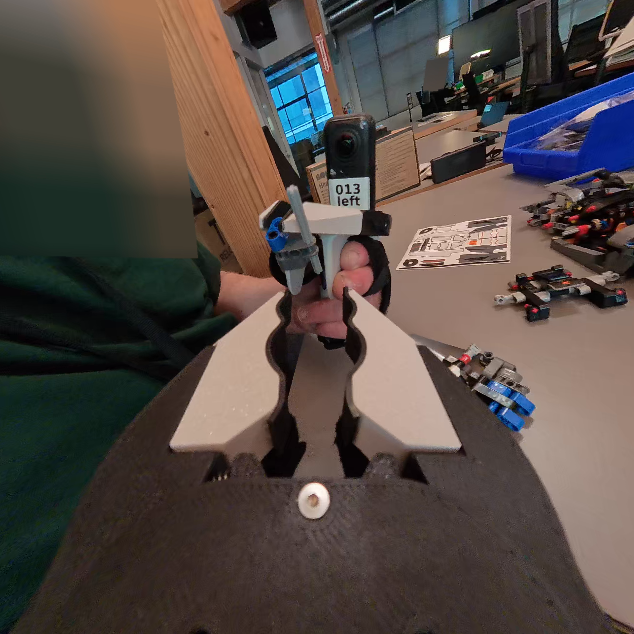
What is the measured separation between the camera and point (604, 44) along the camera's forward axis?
9.004ft

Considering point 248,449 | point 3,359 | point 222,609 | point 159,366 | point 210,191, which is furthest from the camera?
point 210,191

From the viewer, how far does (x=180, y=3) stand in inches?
19.87

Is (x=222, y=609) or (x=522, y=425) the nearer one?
(x=222, y=609)

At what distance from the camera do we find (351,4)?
4922mm

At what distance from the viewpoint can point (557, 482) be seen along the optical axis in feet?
0.53

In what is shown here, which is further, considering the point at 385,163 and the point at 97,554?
the point at 385,163

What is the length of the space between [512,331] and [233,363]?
0.911 feet

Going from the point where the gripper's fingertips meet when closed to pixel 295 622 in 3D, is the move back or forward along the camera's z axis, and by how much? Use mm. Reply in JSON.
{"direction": "back", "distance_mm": 115}

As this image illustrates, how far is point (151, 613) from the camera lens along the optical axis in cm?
3.7

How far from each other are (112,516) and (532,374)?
10.77 inches

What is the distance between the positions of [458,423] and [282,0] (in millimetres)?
7175

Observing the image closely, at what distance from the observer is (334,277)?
17.6 cm

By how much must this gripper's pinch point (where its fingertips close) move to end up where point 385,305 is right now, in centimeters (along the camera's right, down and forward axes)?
(6.6, 0.3, 10.7)

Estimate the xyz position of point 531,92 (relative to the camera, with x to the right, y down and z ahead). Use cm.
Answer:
(172.5, -180.8, 214.3)

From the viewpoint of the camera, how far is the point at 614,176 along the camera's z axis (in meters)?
0.32

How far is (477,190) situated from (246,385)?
2.291 feet

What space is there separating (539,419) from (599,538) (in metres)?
0.07

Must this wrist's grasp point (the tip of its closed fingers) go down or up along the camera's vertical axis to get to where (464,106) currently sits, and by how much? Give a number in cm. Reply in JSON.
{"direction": "up", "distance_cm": 355.8}

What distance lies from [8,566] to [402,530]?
190mm

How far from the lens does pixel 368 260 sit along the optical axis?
0.635 ft

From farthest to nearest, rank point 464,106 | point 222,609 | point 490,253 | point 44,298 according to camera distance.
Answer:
point 464,106, point 490,253, point 44,298, point 222,609

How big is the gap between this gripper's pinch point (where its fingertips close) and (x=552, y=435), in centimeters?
18.7

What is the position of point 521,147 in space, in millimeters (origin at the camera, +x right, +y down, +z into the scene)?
(441, -365, 573)

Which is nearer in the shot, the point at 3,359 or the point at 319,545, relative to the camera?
the point at 319,545

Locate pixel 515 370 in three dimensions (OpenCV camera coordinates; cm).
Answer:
(15.8, 4.3, 21.1)

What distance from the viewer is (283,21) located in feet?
15.68
